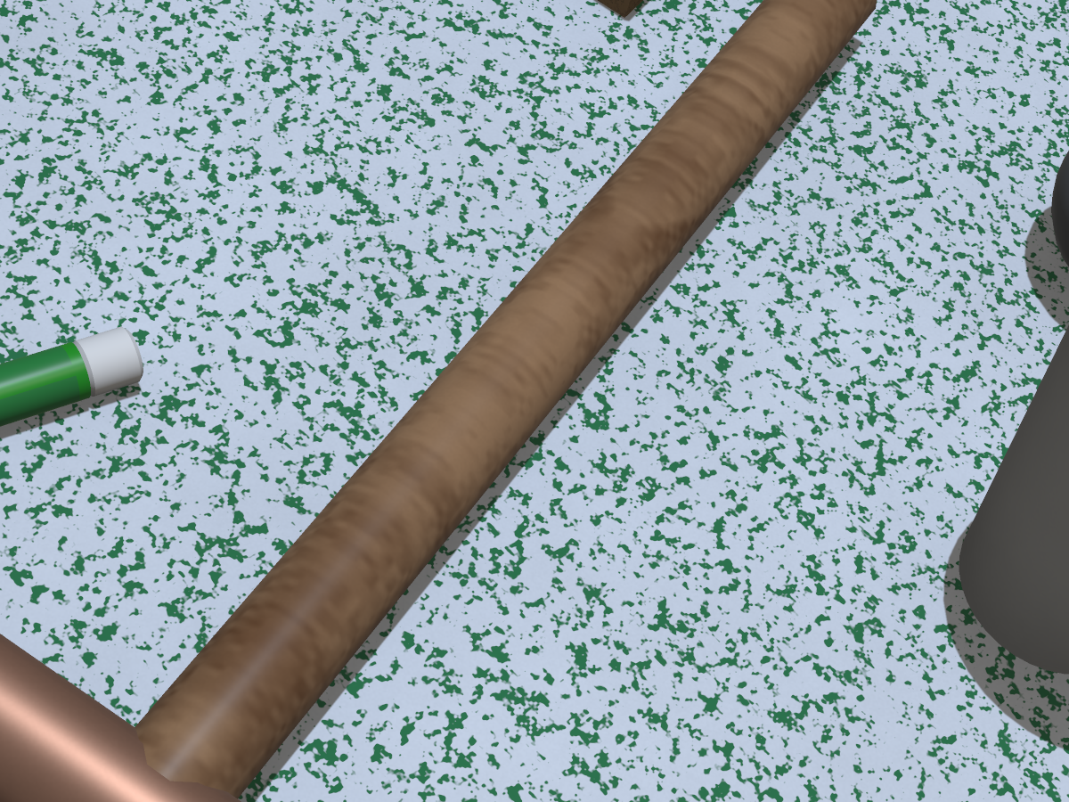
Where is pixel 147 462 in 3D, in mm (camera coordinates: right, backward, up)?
(-85, -471, -14)

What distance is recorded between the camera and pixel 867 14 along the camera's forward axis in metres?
0.573

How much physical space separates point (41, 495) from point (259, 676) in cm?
7.5

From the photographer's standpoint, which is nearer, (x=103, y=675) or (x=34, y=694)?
(x=34, y=694)

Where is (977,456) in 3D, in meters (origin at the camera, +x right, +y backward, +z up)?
(0.107, -0.515, -0.013)

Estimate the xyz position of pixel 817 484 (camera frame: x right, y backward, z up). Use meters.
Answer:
(0.066, -0.502, -0.020)

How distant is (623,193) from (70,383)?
13.7 centimetres

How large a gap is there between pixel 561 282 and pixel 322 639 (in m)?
0.108

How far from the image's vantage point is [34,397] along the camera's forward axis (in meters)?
0.464

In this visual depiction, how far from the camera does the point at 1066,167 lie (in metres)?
0.530

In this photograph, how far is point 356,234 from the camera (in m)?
0.518

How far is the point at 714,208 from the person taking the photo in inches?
20.70

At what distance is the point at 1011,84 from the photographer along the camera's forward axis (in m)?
0.590

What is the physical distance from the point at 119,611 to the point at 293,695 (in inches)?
1.94

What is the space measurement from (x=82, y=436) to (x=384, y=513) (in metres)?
0.075

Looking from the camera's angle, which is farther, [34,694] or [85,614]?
[85,614]

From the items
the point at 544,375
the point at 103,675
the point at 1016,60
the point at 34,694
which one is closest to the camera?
the point at 34,694

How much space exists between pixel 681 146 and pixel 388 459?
4.67 inches

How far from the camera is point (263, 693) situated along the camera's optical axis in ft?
1.375

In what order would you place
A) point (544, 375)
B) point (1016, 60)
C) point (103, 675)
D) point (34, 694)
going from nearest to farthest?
1. point (34, 694)
2. point (103, 675)
3. point (544, 375)
4. point (1016, 60)

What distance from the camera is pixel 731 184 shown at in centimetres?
53.1

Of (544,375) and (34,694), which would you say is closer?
(34,694)

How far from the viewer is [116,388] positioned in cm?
47.6
